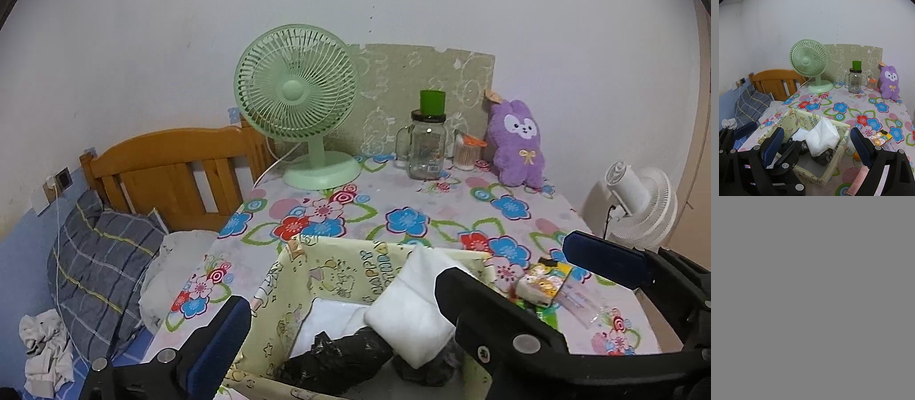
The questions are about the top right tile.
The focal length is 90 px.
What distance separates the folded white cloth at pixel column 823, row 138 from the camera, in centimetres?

Roughly 19.7cm from the viewpoint.

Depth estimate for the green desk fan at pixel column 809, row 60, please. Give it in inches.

It's about 17.2in away.

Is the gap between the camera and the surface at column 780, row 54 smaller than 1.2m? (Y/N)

Y

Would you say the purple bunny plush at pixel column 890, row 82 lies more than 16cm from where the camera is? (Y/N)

Y

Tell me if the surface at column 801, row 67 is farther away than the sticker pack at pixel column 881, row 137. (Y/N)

Y

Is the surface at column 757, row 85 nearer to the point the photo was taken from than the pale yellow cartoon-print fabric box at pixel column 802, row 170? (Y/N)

N

